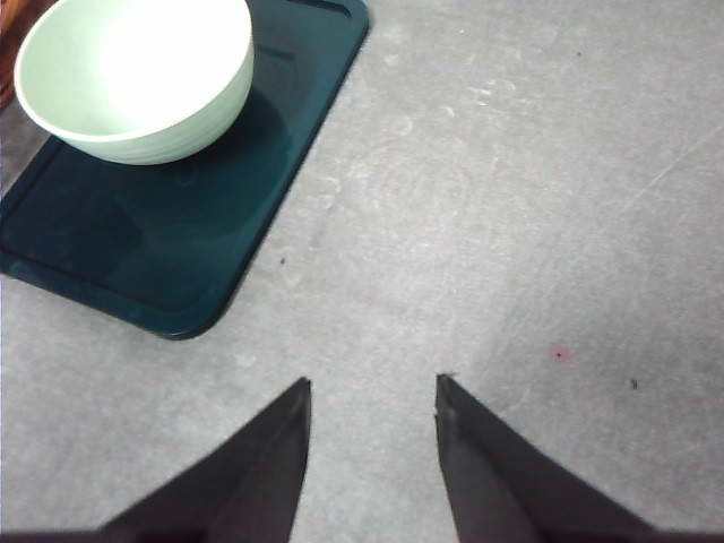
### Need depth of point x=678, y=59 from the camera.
Depth: 33.4 cm.

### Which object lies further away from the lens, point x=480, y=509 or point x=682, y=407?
That would be point x=682, y=407.

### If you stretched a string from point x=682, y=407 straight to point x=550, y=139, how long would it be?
roughly 16.7 cm

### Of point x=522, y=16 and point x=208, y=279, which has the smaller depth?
Point x=208, y=279, by the look of it.

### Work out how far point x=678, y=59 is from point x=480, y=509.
Close to 35.4 cm.

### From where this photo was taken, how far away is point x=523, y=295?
27.7 cm or so.

